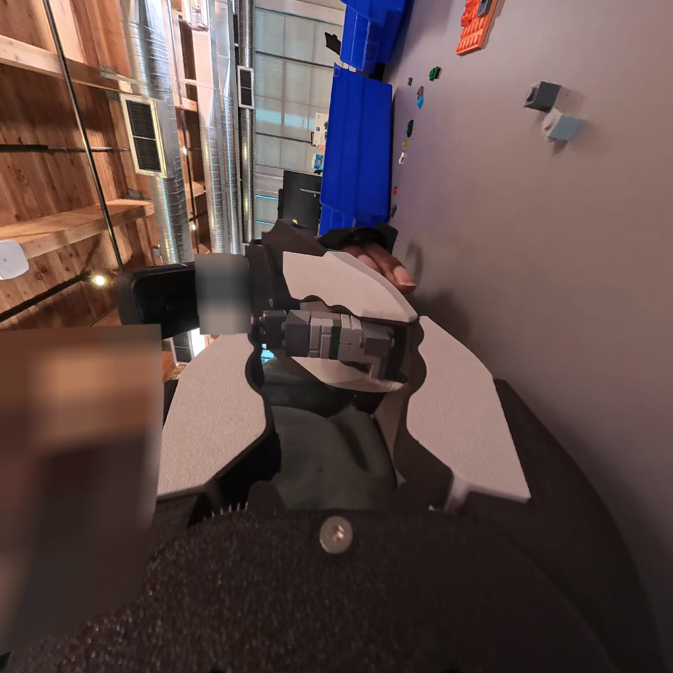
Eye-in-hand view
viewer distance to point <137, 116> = 285.5 centimeters
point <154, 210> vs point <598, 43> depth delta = 338.9 centimeters
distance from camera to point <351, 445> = 32.3 centimeters
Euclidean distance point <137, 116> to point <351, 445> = 400.9 centimeters
